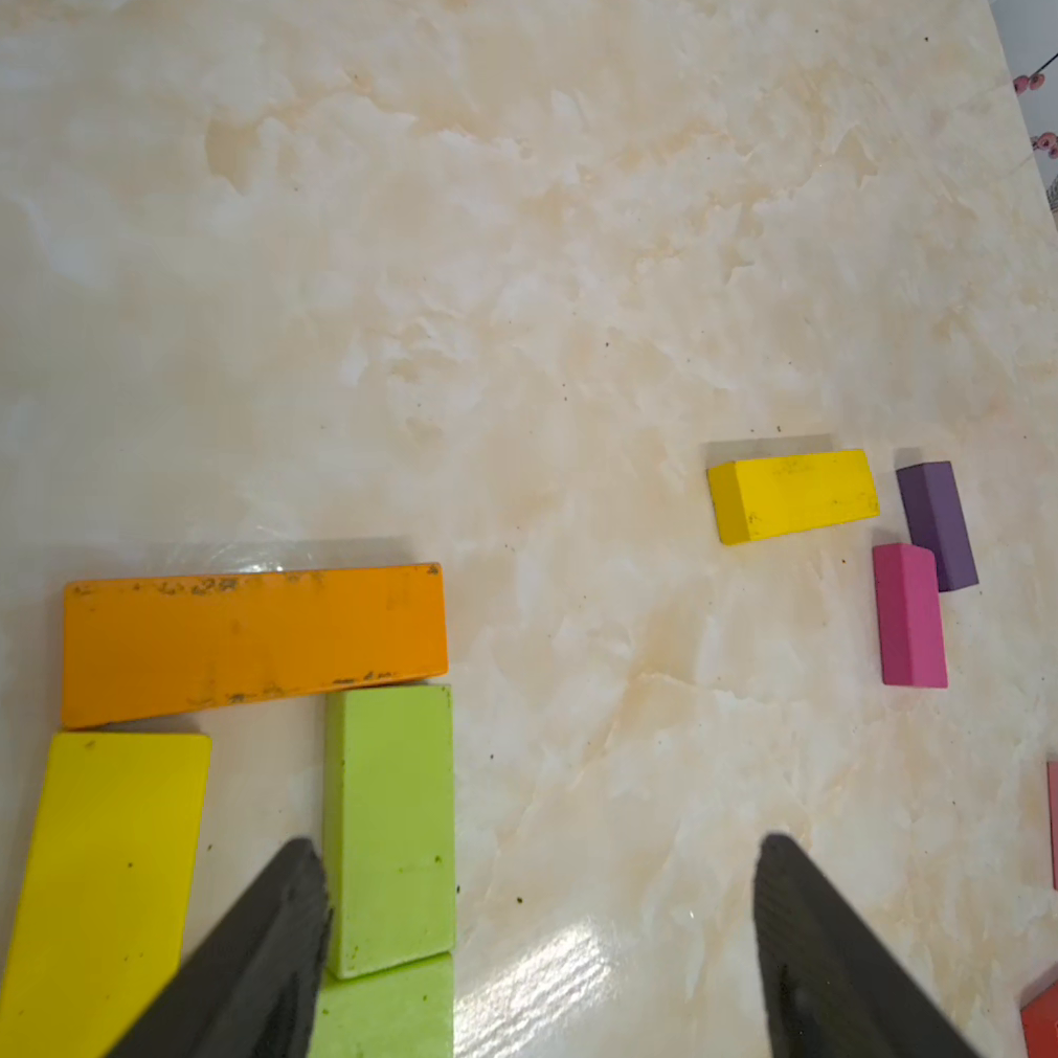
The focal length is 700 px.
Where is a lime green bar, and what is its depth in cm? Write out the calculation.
Position in the image: (389, 761)
Edge pixels: (325, 832), (454, 829)
Size in the image = sqrt((454 - 325)^2 + (832 - 829)^2) = 129 px
Physical size ≈ 3.1 cm
Distance = focal length * physical size / size in the image = 700 * 3.1 / 129 = 16.8 cm
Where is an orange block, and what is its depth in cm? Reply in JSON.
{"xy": [187, 643], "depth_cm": 15.6}
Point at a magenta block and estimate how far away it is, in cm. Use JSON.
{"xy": [905, 568], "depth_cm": 32.1}
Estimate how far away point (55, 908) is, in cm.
13.5
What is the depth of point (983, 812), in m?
0.341
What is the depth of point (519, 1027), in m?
0.195
